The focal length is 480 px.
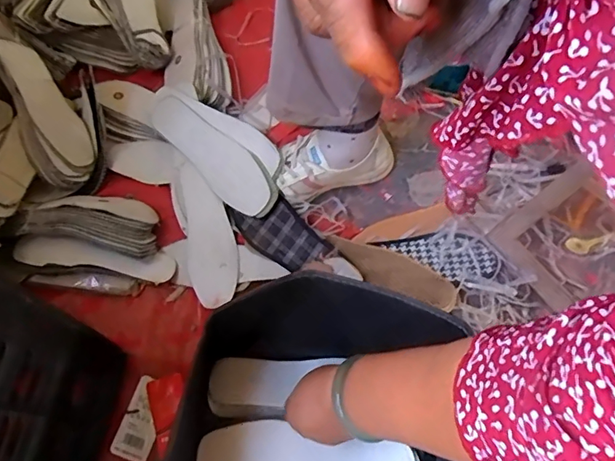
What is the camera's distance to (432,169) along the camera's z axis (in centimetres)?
73.2

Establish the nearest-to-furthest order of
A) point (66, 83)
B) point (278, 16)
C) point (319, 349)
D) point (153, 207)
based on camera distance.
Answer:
point (278, 16) < point (319, 349) < point (153, 207) < point (66, 83)

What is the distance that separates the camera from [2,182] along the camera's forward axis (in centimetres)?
62.3

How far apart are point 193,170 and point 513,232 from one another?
0.449 meters

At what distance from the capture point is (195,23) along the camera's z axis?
79.1 centimetres

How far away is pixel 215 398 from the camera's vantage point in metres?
0.547

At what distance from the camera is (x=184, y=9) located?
0.811 meters

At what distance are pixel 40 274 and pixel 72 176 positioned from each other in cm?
14.4

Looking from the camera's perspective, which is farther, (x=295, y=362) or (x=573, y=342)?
(x=295, y=362)

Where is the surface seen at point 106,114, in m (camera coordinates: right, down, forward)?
(-0.302, -0.174, 0.709)

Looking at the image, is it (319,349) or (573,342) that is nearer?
(573,342)

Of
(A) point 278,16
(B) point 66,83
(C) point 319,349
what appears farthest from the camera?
(B) point 66,83

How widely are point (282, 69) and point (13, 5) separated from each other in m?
0.585

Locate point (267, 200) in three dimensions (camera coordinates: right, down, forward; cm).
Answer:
(-5.4, -4.0, 64.4)

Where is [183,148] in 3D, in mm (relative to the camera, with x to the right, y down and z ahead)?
(-186, -122, 709)

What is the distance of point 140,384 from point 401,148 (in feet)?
1.638

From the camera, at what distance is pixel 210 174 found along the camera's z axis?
0.691 m

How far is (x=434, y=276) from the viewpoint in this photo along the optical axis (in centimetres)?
64.4

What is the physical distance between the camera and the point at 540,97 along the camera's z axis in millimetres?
220

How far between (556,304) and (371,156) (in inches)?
11.99

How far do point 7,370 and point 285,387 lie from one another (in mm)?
294

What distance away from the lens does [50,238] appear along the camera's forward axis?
25.02 inches

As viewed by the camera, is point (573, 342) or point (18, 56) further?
point (18, 56)
